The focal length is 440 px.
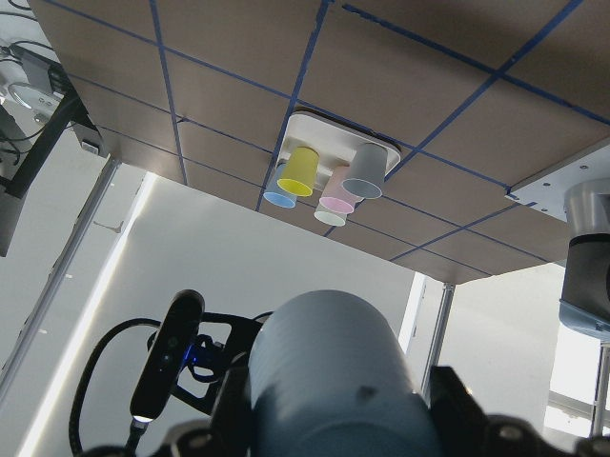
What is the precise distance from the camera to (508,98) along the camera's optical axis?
60.4cm

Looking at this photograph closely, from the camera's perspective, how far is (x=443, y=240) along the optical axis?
1.183 meters

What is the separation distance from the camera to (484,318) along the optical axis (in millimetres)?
2313

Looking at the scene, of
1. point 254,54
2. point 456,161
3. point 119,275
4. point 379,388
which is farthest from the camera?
point 119,275

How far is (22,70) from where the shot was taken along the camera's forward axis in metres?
1.122

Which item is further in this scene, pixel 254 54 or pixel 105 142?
pixel 105 142

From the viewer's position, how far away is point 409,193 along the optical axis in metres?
0.978

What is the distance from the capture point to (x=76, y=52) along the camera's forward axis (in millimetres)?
847

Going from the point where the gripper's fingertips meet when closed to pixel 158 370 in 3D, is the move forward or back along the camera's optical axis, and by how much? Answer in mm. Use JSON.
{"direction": "forward", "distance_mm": 140}

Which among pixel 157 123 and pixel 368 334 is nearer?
pixel 368 334

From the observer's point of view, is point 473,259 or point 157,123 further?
point 473,259

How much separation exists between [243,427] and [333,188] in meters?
0.817

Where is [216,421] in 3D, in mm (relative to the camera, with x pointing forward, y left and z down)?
(119, 25, 53)

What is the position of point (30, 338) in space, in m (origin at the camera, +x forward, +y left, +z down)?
(1.222, 0.779, 0.315)

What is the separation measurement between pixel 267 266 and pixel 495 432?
6.885ft

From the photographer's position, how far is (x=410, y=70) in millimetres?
612

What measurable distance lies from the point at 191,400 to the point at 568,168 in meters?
0.653

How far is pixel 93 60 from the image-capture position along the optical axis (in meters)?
0.854

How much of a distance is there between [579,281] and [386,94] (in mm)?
404

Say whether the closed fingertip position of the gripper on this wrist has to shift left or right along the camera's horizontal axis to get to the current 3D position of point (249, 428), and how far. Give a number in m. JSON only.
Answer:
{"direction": "left", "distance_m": 0.030}

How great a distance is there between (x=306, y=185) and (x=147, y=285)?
1466mm

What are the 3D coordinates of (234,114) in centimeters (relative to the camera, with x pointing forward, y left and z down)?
(88.3, 15.1, -22.3)

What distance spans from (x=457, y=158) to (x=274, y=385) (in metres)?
0.719

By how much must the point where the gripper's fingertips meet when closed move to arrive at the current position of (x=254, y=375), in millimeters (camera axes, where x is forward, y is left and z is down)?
(1, 31, -5)

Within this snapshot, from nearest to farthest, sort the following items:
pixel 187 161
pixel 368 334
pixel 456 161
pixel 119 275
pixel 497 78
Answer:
pixel 368 334
pixel 497 78
pixel 456 161
pixel 187 161
pixel 119 275

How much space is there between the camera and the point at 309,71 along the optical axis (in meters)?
0.682

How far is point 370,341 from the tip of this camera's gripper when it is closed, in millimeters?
24
